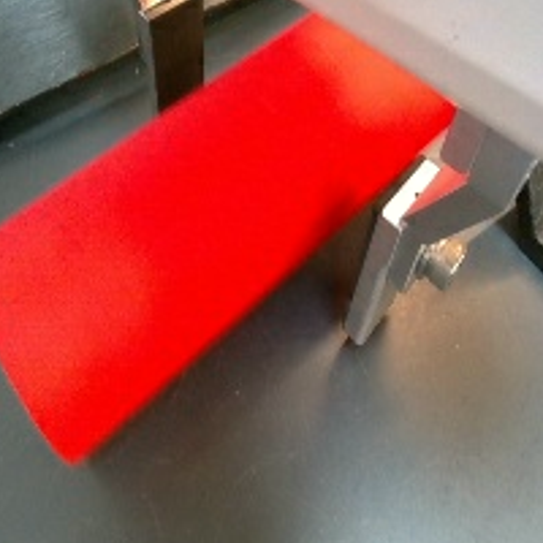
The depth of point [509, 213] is 16 cm.
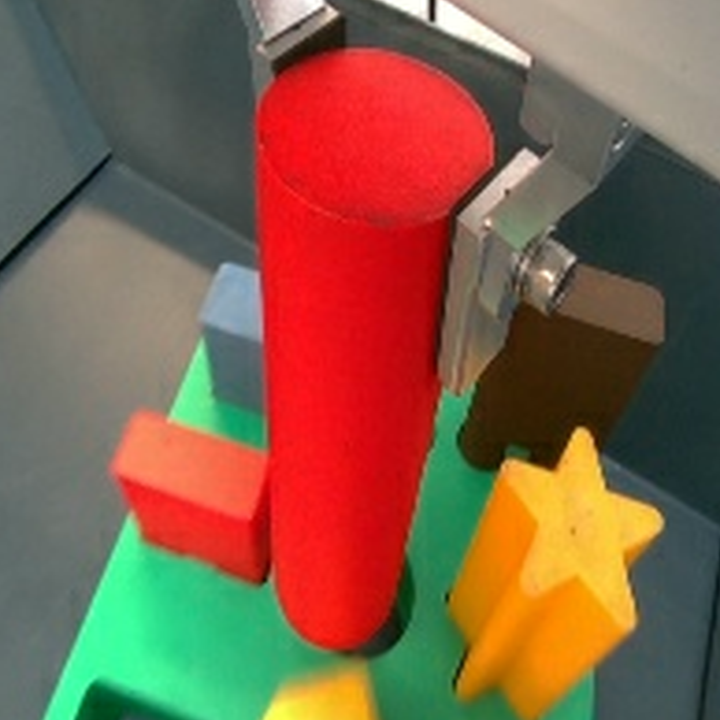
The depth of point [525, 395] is 26 cm.
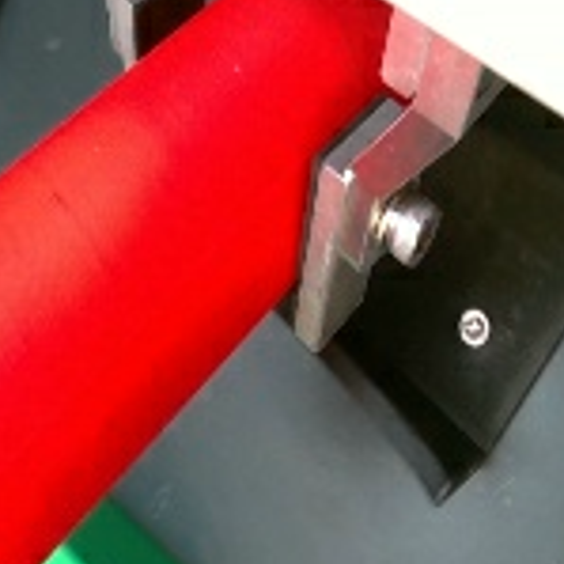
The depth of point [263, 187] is 12 cm.
